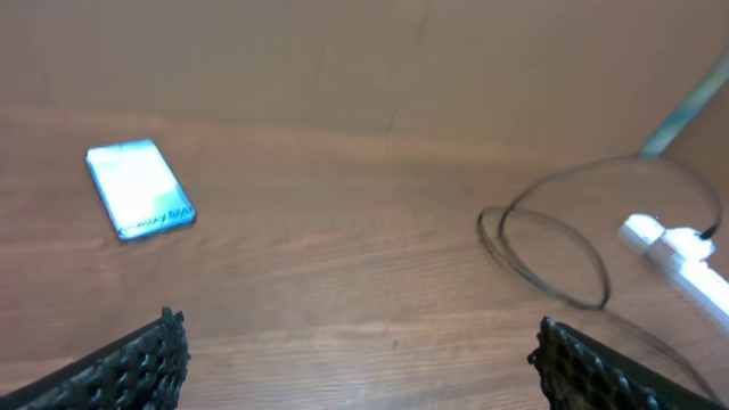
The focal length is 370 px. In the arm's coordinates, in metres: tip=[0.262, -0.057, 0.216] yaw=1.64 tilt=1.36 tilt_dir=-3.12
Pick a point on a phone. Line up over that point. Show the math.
Phone: pixel (145, 199)
Where the gripper would land: below the picture
Gap right in the picture ~ -0.189 m
Gap up in the picture ~ 0.255 m
Picture right, in the arm's axes = (cos(yaw), sin(yaw)) = (cos(1.64), sin(1.64)) = (-0.069, 0.998)
Picture up, in the arm's axes = (-sin(yaw), cos(yaw)) = (-0.998, -0.069)
Move = gap right * picture right + gap up * picture up = -0.189 * (-0.069, 0.998) + 0.255 * (-0.998, -0.069) = (-0.241, -0.206) m
New position = tip + move = (0.262, -0.057) + (-0.241, -0.206) = (0.021, -0.263) m
Distance to move = sqrt((-0.241)**2 + (-0.206)**2) = 0.317 m
Lined up before the move (within 0.02 m)? 0.317 >= 0.02, so no
